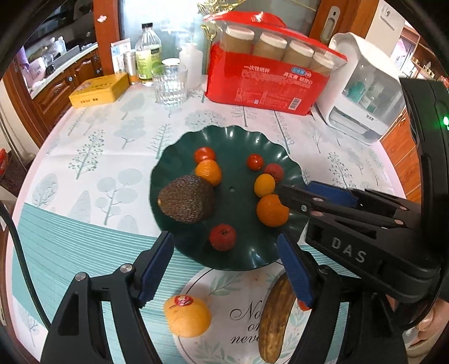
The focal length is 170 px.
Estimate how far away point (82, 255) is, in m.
0.180
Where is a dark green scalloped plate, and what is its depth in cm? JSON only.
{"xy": [252, 145], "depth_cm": 30.0}
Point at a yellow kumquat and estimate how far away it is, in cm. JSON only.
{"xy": [264, 184], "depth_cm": 24.1}
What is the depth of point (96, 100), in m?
0.332
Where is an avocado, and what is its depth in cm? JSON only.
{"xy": [186, 198], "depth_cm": 18.8}
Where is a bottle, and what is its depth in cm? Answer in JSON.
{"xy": [147, 53], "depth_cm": 31.0}
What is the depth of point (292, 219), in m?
0.238
